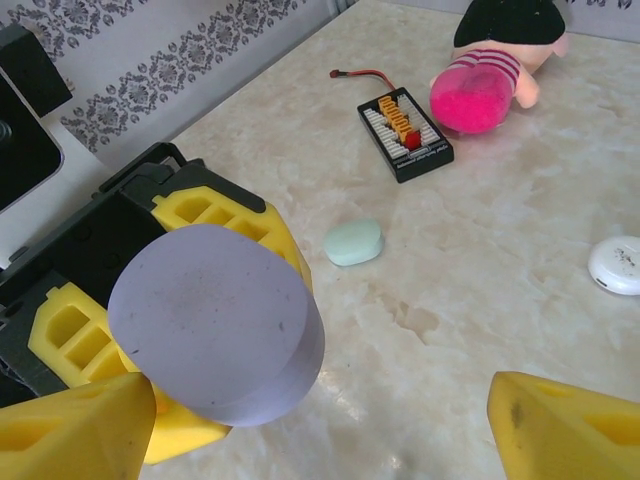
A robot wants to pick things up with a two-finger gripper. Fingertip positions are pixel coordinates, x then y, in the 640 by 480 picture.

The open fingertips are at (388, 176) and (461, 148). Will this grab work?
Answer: No

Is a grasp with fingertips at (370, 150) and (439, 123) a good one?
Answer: Yes

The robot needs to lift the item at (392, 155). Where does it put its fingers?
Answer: [[367, 148], [436, 119]]

